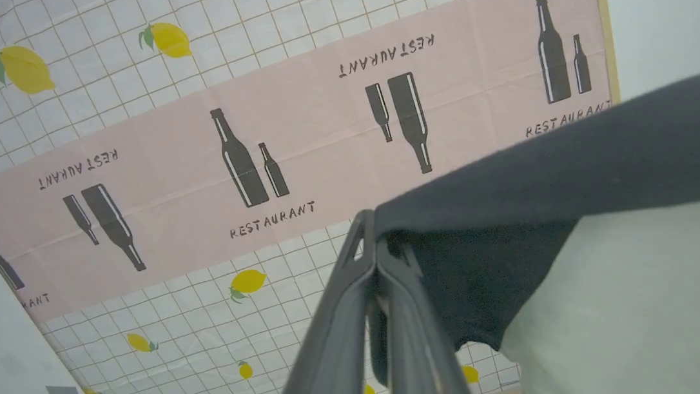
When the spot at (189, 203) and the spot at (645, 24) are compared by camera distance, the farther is the spot at (645, 24).
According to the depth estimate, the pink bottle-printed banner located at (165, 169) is 582 millimetres from the camera.
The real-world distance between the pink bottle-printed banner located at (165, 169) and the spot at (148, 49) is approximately 200 millimetres.
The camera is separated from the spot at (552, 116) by 570 millimetres.
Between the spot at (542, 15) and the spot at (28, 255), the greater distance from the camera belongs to the spot at (28, 255).
